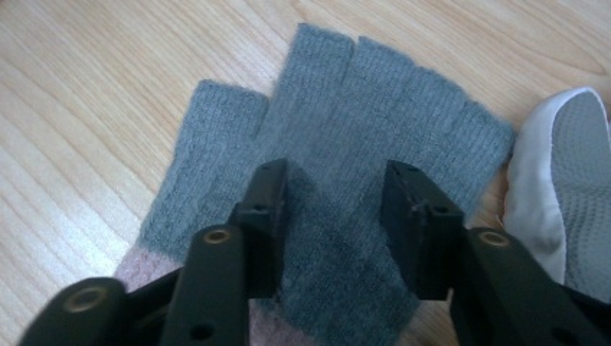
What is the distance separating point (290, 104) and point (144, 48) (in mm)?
75

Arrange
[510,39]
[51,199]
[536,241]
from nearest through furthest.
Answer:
[536,241]
[51,199]
[510,39]

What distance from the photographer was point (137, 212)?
0.113m

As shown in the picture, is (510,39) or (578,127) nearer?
(578,127)

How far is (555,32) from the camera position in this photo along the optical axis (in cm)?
13.6

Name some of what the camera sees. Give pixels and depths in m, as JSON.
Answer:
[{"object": "grey fingerless glove", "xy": [339, 179], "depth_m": 0.096}]

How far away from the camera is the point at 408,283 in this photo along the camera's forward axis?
76 mm

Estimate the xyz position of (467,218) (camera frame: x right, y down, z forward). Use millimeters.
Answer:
(52, 15, 100)

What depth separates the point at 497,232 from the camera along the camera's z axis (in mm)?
69

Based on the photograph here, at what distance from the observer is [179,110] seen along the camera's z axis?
0.408 feet

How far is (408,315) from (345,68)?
81mm

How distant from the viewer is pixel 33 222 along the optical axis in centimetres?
11.2

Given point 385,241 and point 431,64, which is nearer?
point 385,241

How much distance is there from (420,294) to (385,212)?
0.025m

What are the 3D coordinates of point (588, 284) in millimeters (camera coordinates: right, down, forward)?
(66, 26, 73)

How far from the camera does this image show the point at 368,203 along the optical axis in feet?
0.311

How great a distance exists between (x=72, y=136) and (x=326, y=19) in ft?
0.374

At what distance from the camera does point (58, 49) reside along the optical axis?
0.430 feet
